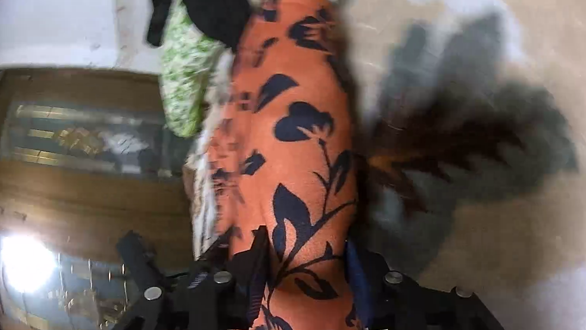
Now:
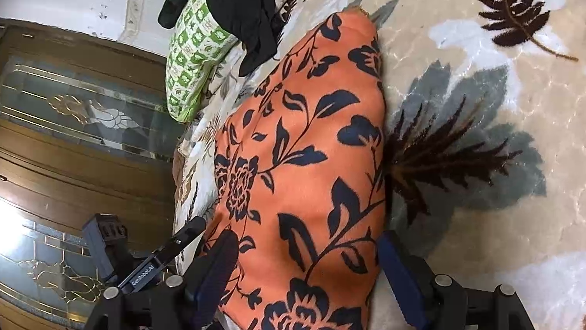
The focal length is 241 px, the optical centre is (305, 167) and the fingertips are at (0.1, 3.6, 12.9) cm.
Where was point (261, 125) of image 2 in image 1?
[231, 133]
